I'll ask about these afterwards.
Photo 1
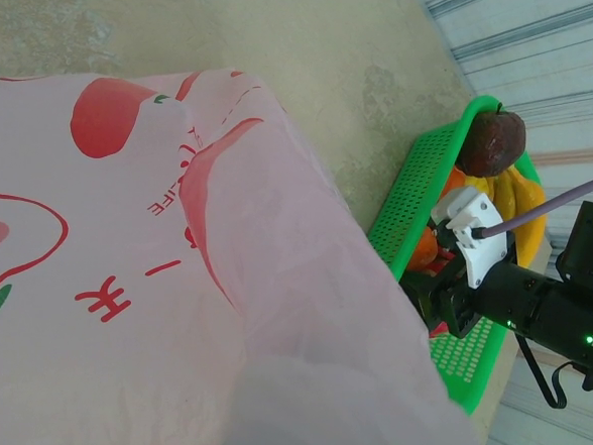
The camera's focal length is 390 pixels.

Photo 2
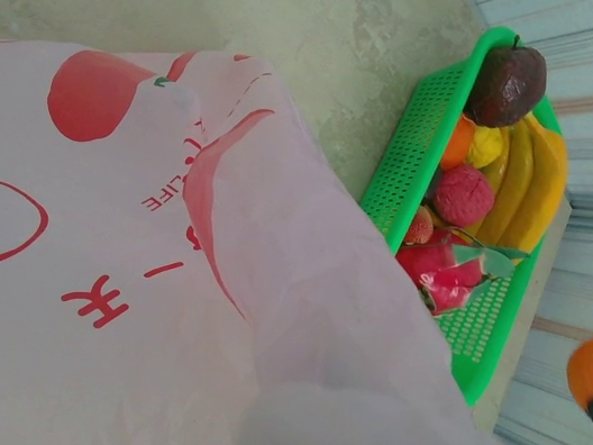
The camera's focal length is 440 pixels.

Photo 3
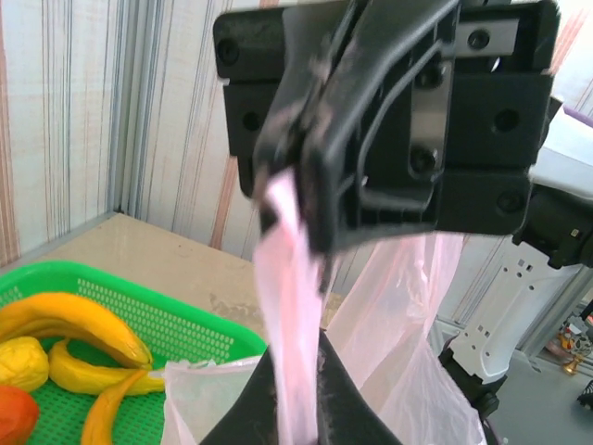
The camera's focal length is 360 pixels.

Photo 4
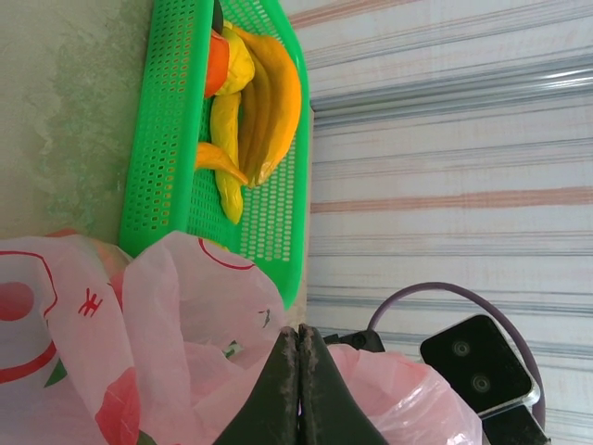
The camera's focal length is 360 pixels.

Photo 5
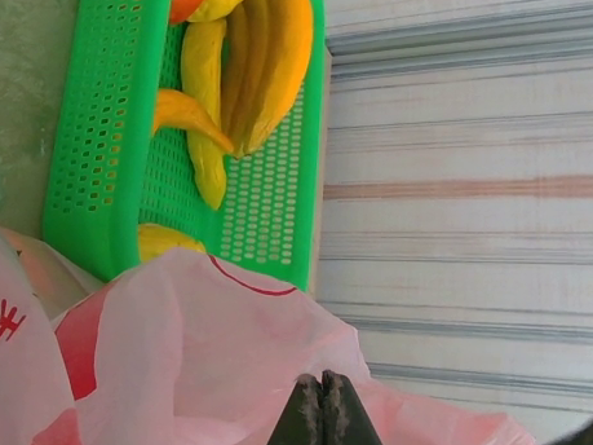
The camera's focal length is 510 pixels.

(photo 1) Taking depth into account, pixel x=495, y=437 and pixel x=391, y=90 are 72.7 centimetres apart.
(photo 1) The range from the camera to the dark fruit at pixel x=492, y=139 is 45.7 centimetres.
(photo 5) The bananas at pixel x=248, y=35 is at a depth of 48.1 centimetres.
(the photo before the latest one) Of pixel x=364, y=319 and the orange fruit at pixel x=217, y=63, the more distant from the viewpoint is pixel x=364, y=319.
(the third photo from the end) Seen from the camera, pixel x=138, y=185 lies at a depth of 89.1 centimetres.
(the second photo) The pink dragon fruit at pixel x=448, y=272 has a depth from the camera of 42.8 centimetres.
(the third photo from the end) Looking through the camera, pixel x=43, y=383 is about 45.0 centimetres away.
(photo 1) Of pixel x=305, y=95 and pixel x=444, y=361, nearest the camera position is pixel x=305, y=95.
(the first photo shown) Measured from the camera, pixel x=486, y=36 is 58.4 centimetres away.
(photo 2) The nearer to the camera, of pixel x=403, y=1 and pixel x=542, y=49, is pixel x=403, y=1.
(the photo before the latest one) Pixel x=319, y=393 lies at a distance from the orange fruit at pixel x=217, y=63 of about 36.2 centimetres.
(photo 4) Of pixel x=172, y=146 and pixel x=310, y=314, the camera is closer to pixel x=172, y=146.
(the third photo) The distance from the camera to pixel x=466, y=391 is 48.2 centimetres.
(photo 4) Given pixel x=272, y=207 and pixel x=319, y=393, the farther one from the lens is pixel x=272, y=207.
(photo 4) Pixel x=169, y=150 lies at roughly 29.8 centimetres from the camera.
